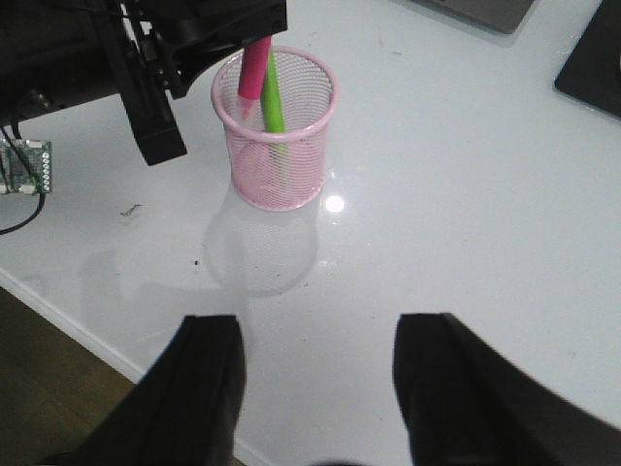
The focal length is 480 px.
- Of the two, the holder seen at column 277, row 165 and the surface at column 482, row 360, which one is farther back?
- the holder seen at column 277, row 165
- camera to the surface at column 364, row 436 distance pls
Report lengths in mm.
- 315 millimetres
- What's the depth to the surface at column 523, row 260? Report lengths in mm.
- 384 millimetres
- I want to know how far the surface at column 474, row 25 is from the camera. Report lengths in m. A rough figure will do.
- 0.53 metres
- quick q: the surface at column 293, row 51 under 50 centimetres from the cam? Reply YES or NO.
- YES
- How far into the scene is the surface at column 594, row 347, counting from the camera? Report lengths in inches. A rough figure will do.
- 14 inches
